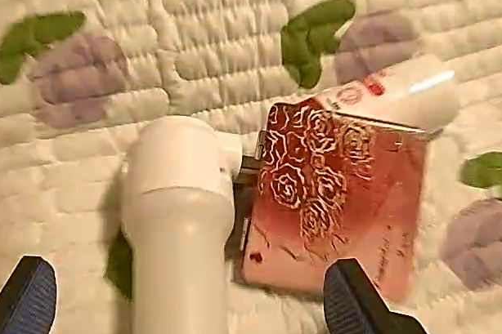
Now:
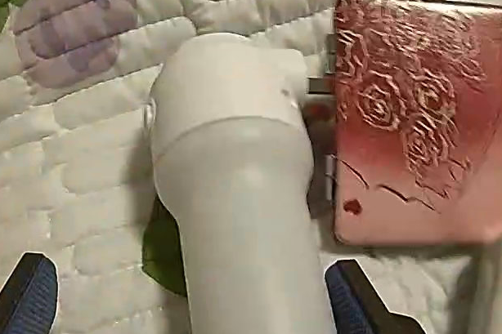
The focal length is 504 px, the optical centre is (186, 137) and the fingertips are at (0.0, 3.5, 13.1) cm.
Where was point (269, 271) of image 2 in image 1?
[191, 294]
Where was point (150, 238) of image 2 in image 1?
[112, 254]
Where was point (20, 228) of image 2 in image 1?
[19, 232]
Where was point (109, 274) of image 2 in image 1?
[80, 276]
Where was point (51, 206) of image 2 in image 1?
[44, 219]
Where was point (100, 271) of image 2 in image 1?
[73, 273]
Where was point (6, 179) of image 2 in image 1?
[11, 191]
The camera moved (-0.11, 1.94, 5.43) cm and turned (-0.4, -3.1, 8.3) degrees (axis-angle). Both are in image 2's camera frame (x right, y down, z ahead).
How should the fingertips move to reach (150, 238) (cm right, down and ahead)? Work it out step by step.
Match in image 1: (112, 254)
Lens distortion: too large to triangulate
Estimated depth ≈ 14.1 cm
Right of the camera = (x − centre x) × depth ÷ focal length = (150 − 186) × 14.1 ÷ 504 = -1.0 cm
Down from the camera = (y − centre y) × depth ÷ focal length = (238 − 137) × 14.1 ÷ 504 = 2.8 cm
Offset = (right, down, depth) − fingertips = (-1.0, 2.8, 14.1) − (0.0, 3.5, 13.1) = (-1.0, -0.7, 1.0) cm
Between the fingers? maybe
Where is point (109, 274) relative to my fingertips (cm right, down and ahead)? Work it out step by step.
Match in image 1: (80, 276)
Lens distortion: small
Without the rotation = (80, 276) rotated by (0.4, 3.1, -8.3) degrees = (129, 283)
Parallax in x = 129 − 109 = 20 px
Pixels from centre = 129 − 186 = -57 px
Depth = (focal length × move right − pixels from centre × move ahead) ÷ parallax = (504 × (-0.11) − (-57) × 5.43) ÷ 20 = (-55.44 − (-309.51)) ÷ 20 = 254.07 ÷ 20 = 12.7 cm
Right of the camera = (x − centre x) × depth ÷ focal length = (109 − 186) × 12.7 ÷ 504 = -1.9 cm
Down from the camera = (y − centre y) × depth ÷ focal length = (274 − 137) × 12.7 ÷ 504 = 3.5 cm
Offset = (right, down, depth) − fingertips = (-1.9, 3.5, 12.7) − (0.0, 3.5, 13.1) = (-1.9, 0.0, -0.4) cm
Between the fingers? maybe
